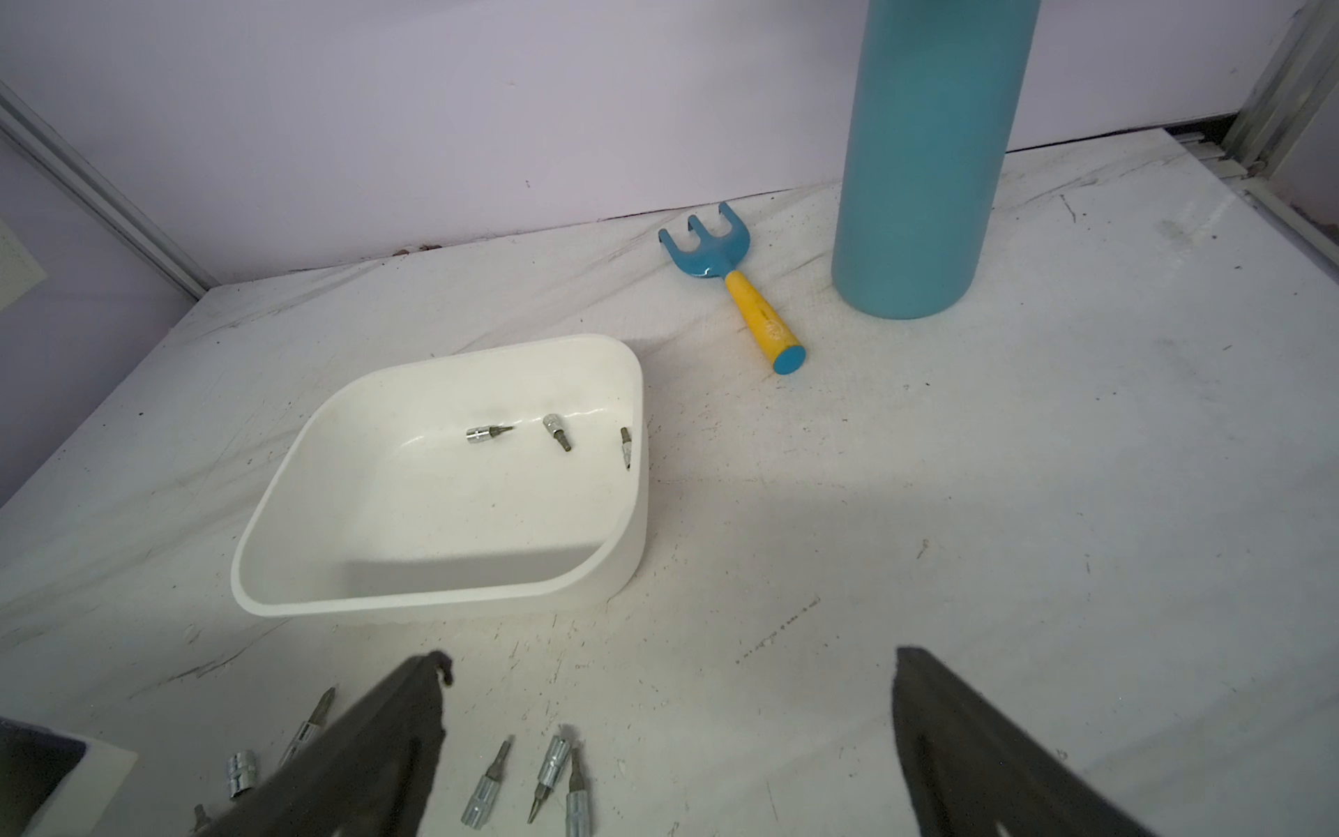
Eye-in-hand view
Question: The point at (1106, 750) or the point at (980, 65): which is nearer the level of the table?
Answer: the point at (1106, 750)

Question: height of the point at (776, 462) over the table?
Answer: 0.0 centimeters

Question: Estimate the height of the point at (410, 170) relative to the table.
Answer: 8.7 centimeters

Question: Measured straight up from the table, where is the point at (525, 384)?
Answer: 3.6 centimeters

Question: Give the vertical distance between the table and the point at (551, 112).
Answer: 11.1 centimeters

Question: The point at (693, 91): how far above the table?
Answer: 10.3 centimeters

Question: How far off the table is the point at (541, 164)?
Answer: 6.8 centimeters

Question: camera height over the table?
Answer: 26.9 centimeters

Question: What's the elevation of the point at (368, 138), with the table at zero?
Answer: 12.3 centimeters

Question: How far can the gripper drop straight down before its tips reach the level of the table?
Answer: 16.5 centimeters

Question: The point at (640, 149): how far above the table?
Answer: 6.6 centimeters

